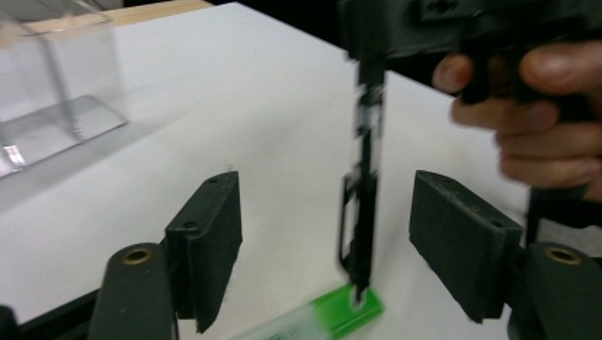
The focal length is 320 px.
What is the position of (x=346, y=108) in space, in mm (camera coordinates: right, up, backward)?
(53, 71, -365)

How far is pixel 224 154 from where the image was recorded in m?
0.27

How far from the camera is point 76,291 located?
0.546 ft

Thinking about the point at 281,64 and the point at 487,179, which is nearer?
the point at 487,179

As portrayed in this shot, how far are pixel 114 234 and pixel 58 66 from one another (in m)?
0.11

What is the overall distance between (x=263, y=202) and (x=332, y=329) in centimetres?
10.4

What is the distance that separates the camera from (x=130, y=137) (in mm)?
259

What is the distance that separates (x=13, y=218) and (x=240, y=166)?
0.484 feet

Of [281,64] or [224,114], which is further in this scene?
[281,64]

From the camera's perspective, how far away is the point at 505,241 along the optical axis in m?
0.07

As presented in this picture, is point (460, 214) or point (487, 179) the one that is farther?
point (487, 179)

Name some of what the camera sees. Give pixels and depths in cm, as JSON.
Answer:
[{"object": "black pen", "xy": [364, 215], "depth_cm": 12.6}, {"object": "organizer", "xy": [44, 85], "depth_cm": 19.6}]

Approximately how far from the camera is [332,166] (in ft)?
0.94

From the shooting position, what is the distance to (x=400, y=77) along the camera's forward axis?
461 millimetres

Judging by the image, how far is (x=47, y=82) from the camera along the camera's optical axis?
0.20 meters

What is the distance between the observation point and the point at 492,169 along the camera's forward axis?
33.5 cm

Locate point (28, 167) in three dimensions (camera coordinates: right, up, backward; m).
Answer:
(-0.190, 0.001, -0.216)

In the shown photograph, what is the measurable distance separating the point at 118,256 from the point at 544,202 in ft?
0.70
